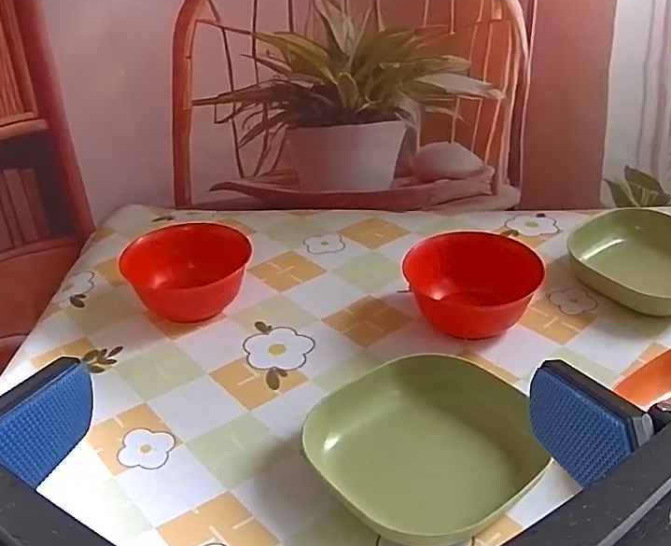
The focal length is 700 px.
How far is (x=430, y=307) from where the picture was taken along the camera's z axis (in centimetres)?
54.6

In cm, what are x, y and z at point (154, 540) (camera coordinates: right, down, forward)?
(-11.1, 17.0, 40.6)

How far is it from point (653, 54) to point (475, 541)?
0.656m

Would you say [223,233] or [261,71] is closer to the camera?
[223,233]

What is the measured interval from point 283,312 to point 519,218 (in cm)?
29.7

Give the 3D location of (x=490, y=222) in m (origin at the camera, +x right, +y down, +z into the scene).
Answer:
(0.166, -0.052, 0.738)

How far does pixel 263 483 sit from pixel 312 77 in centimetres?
48.1

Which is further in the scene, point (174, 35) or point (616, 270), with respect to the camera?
point (174, 35)

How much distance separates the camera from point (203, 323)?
0.602 m

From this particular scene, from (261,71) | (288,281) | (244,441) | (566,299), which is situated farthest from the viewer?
(261,71)

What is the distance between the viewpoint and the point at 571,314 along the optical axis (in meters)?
0.585

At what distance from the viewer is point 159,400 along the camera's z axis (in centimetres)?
51.8

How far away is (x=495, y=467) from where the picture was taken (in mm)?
447

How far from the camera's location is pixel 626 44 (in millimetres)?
771

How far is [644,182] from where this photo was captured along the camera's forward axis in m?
0.872

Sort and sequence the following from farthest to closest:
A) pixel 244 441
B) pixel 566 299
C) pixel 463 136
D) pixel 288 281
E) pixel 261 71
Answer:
pixel 463 136, pixel 261 71, pixel 288 281, pixel 566 299, pixel 244 441

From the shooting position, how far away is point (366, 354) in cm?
55.9

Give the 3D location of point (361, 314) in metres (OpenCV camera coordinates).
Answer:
(0.023, 0.036, 0.605)

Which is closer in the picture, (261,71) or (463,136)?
(261,71)

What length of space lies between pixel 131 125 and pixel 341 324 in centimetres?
36.4

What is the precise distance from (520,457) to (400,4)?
0.503m

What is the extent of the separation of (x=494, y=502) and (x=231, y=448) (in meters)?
0.182

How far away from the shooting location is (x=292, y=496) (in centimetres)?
43.9
